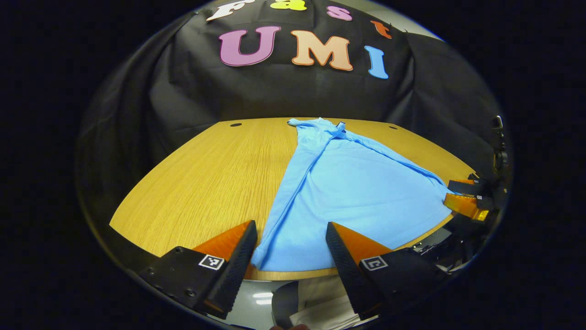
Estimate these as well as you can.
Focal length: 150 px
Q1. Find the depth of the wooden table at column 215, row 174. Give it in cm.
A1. 24.8cm

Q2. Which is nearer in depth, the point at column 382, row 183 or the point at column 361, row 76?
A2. the point at column 382, row 183

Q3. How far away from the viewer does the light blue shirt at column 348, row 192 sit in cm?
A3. 20.2cm

